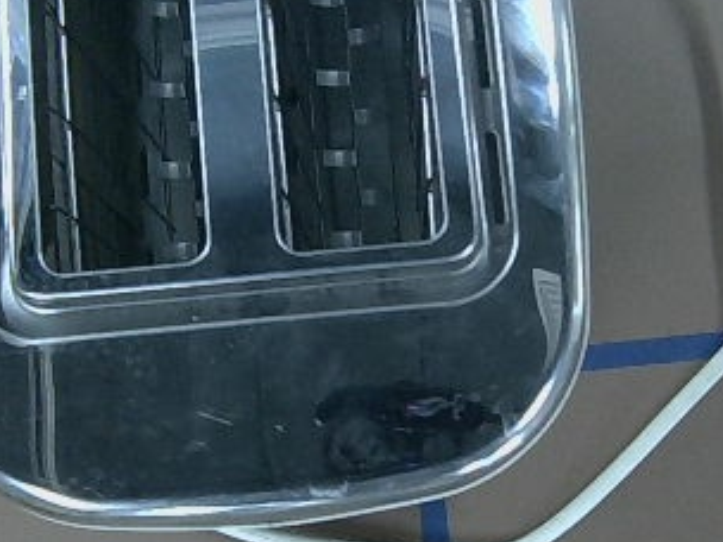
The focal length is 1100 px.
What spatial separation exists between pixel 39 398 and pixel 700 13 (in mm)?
316

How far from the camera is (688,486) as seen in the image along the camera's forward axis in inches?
16.04

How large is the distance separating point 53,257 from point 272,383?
2.39 inches

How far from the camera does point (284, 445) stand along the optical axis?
0.238 m

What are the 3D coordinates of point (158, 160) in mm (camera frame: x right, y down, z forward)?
(-66, -36, 368)

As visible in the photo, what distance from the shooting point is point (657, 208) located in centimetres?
43.0

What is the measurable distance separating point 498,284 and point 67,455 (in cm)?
10.1

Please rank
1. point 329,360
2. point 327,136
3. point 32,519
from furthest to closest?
point 32,519 > point 327,136 > point 329,360

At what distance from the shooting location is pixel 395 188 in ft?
1.147

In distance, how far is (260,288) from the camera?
0.800ft

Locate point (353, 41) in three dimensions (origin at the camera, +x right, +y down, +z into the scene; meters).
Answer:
(-0.002, -0.071, 0.354)

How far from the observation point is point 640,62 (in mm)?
442

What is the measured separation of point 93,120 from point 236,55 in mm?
75

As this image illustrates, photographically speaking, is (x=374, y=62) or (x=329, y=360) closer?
(x=329, y=360)

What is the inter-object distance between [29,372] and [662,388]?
0.255 metres

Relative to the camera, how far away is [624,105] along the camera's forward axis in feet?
1.441

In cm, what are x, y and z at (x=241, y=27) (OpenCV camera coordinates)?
(-2.7, -5.5, 25.8)

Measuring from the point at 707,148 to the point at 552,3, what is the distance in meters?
0.198

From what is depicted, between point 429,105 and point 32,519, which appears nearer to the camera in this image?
point 429,105

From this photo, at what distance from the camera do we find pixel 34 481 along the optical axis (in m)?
0.241

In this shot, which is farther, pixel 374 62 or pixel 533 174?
pixel 374 62

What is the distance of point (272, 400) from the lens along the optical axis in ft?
0.784

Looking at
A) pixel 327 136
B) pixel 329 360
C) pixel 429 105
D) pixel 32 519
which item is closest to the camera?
pixel 329 360
